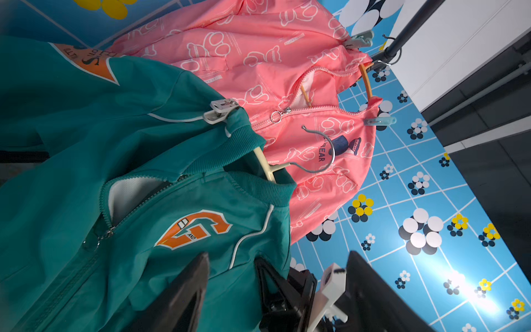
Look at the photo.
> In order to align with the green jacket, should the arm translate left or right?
left
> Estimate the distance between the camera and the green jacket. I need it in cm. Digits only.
18.4
